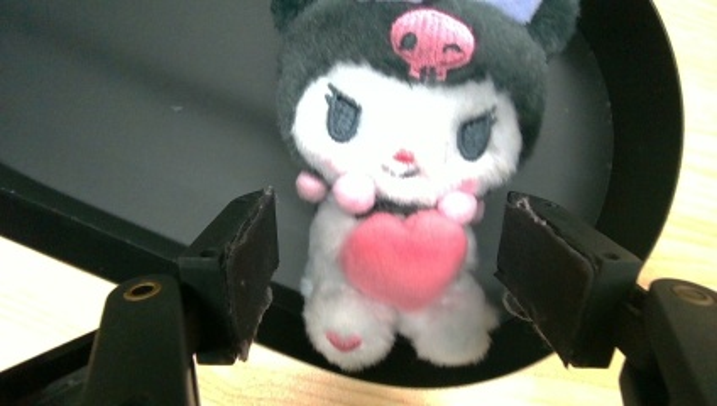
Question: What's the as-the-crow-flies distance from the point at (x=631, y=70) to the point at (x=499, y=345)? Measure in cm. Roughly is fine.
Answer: 10cm.

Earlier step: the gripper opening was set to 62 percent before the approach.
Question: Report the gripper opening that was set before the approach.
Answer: The gripper opening was set to 62 percent.

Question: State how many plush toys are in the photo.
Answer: One plush toy

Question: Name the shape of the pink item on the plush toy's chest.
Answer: A heart

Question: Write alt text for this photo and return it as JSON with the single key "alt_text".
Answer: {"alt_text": "A black and white plush toy holding a pink heart lies in a black tray between two dark gripper jaws."}

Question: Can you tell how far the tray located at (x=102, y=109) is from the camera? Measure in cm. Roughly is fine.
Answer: 14cm.

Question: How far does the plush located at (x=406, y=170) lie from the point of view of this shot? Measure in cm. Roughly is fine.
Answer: 9cm.

